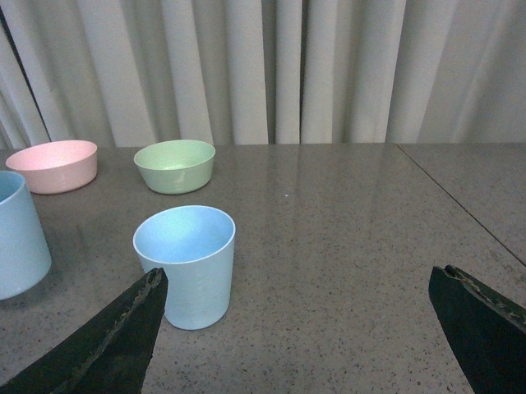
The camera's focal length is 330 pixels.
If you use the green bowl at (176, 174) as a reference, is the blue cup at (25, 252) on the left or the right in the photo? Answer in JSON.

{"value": "left"}

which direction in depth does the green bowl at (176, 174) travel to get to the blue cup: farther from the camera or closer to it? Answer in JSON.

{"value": "closer"}

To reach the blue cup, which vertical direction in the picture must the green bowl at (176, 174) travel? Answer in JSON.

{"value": "down"}

